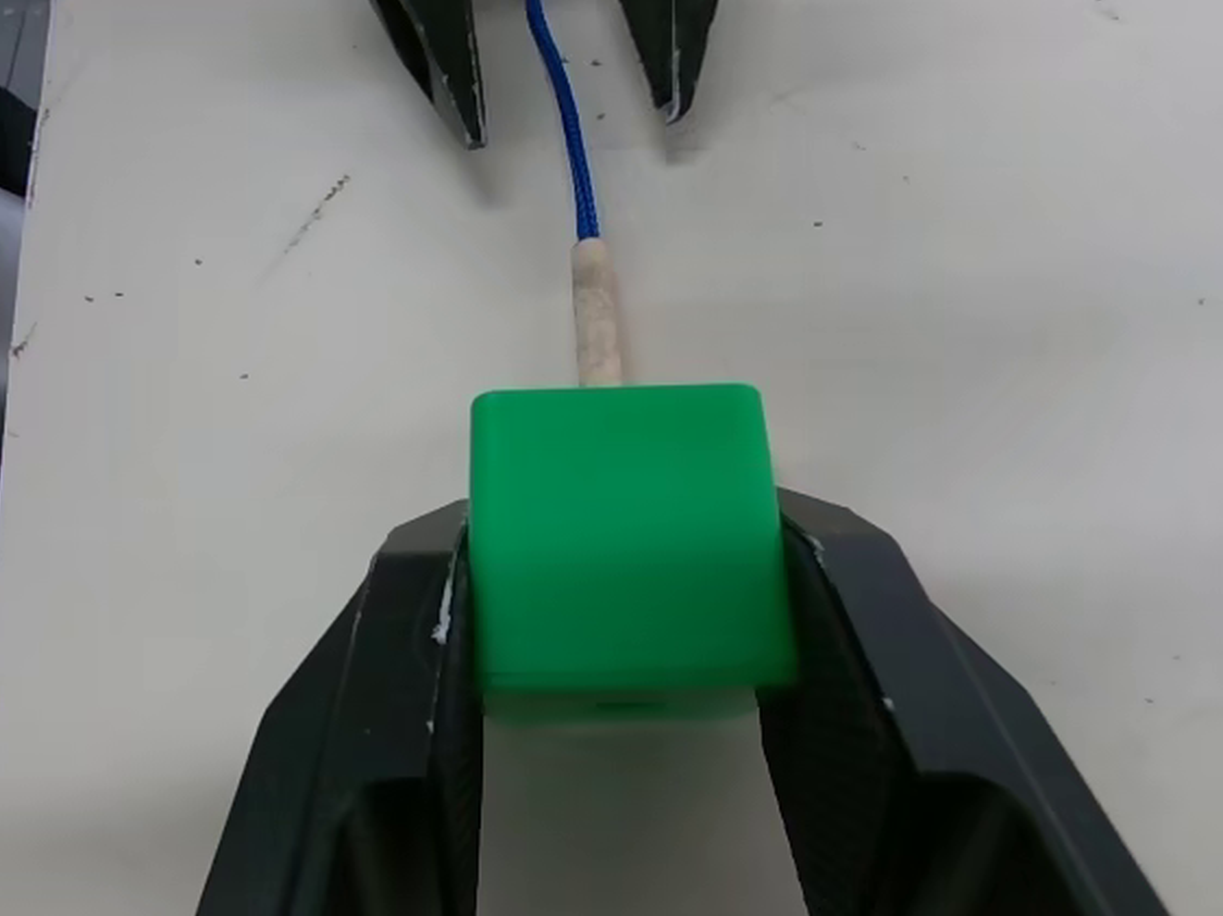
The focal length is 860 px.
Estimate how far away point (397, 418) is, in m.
0.110
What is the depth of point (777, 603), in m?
0.074
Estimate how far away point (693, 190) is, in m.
0.121
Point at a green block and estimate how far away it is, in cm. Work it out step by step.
Location: (625, 540)
Edges: (470, 556), (780, 533)
Apparent size = √((780 - 470)² + (556 - 533)²) = 311 px
True size ≈ 2.8 cm
Depth = focal length · true size / apparent size = 860 · 2.8 / 311 = 7.7 cm
